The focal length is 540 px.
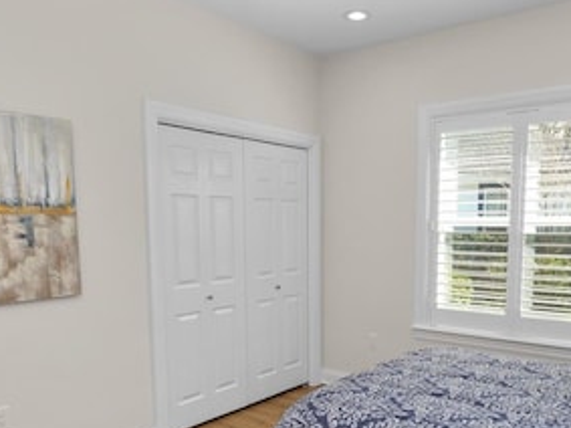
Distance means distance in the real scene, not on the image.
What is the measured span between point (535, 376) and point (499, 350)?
1.08 metres

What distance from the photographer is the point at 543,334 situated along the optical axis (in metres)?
3.28

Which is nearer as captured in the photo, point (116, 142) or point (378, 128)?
point (116, 142)

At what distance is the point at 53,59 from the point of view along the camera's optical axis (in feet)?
9.46

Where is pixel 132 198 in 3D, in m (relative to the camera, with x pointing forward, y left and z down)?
(3.15, 0.84, -0.06)

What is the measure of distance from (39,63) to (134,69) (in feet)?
1.67

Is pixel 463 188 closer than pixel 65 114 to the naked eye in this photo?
No

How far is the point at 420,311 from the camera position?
3.82m

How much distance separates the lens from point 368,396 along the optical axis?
212 centimetres

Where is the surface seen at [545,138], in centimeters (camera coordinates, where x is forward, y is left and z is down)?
(333, -163, -45)

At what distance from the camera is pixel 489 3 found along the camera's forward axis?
3.32m

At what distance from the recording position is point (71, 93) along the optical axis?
2935mm

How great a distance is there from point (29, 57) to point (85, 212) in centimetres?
76

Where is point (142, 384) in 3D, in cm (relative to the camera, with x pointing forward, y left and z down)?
(319, 84, 103)

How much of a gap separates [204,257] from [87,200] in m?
0.87

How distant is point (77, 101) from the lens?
296 centimetres

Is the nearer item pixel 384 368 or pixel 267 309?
pixel 384 368

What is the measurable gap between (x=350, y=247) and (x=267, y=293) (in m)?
0.76

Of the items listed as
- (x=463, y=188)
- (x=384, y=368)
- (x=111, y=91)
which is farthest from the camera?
(x=463, y=188)

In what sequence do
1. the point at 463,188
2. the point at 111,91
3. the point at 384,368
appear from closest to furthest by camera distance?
1. the point at 384,368
2. the point at 111,91
3. the point at 463,188

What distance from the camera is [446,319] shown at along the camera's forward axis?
12.2 ft

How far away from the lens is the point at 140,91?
10.6 ft

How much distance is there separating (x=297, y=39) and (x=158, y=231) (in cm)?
178
